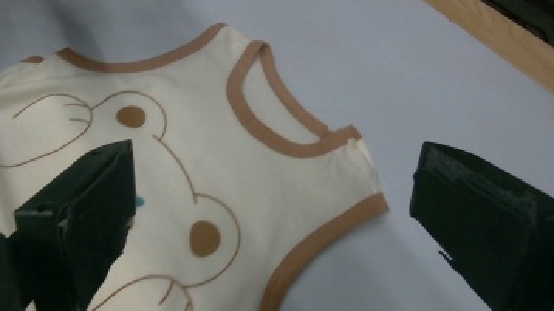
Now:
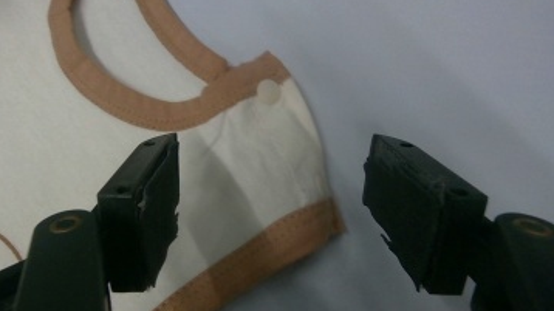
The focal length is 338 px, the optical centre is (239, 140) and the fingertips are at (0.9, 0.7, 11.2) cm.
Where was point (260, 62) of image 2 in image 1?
[348, 129]
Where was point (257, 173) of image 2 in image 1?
[350, 180]
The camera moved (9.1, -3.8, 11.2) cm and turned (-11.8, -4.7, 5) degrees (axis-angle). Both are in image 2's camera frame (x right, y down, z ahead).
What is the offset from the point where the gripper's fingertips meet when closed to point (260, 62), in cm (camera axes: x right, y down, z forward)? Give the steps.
Match in image 1: (348, 129)
Lens distortion: small
With the camera's turn undone = (348, 129) rotated by (11.8, 4.7, -5) degrees = (379, 45)
Parallax in x = 379 - 260 = 119 px
Pixels from centre = 379 - 239 = 140 px
Depth = (focal length * move right - pixels from centre * move ahead) / parallax = (338 * 9.1 - 140 * 11.2) / 119 = (3075.8 - 1568) / 119 = 1507.8 / 119 = 12.7 cm
Right of the camera = (x - centre x) * depth / focal length = (260 - 239) * 12.7 / 338 = 0.8 cm
Down from the camera = (y - centre y) * depth / focal length = (62 - 140) * 12.7 / 338 = -2.9 cm
Offset = (right, down, depth) - fingertips = (0.8, -2.9, 12.7) - (0.9, 0.7, 11.2) = (-0.1, -3.6, 1.5) cm
Between the fingers? no
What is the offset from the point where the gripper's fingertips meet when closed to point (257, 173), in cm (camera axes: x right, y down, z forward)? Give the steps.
Match in image 1: (350, 180)
Lens distortion: small
With the camera's turn undone = (350, 180) rotated by (11.8, 4.7, -5) degrees = (382, 99)
Parallax in x = 382 - 257 = 125 px
Pixels from centre = 382 - 239 = 143 px
Depth = (focal length * move right - pixels from centre * move ahead) / parallax = (338 * 9.1 - 143 * 11.2) / 125 = (3075.8 - 1601.6) / 125 = 1474.2 / 125 = 11.8 cm
Right of the camera = (x - centre x) * depth / focal length = (257 - 239) * 11.8 / 338 = 0.6 cm
Down from the camera = (y - centre y) * depth / focal length = (173 - 140) * 11.8 / 338 = 1.2 cm
Offset = (right, down, depth) - fingertips = (0.6, 1.2, 11.8) - (0.9, 0.7, 11.2) = (-0.3, 0.5, 0.6) cm
Between the fingers? yes
